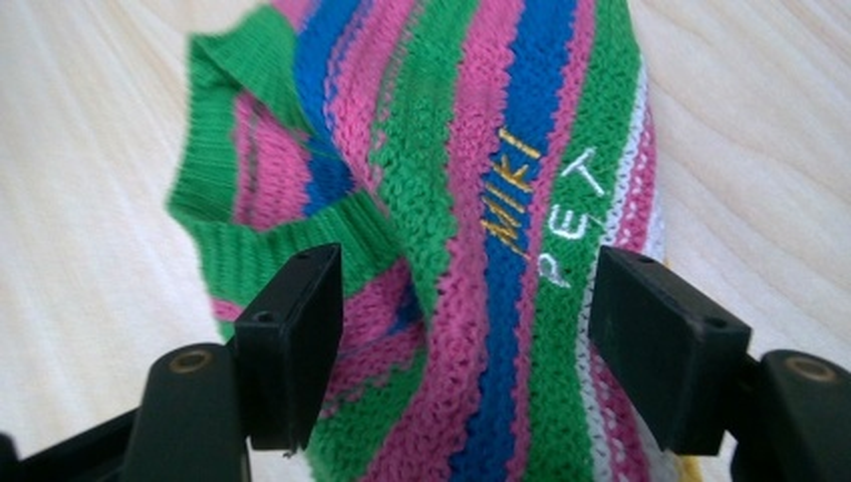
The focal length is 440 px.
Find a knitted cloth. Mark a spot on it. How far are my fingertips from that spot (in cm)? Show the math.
Where the fingertips would meet: pixel (459, 266), depth ≈ 11.2 cm
Knitted cloth: pixel (420, 131), depth ≈ 9.8 cm
Forward = object depth - fingertip depth = 9.8 - 11.2 = -1.4 cm
Right of the fingertips ≈ -1.0 cm
Down from the fingertips ≈ -3.1 cm
Straight-line distance = √(forward² + right² + down²) = √((-1.4)² + (-1.0)² + (-3.1)²) = 3.5 cm
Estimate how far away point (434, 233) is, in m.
0.088
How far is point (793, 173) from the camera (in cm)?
12.8
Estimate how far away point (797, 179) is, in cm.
12.8
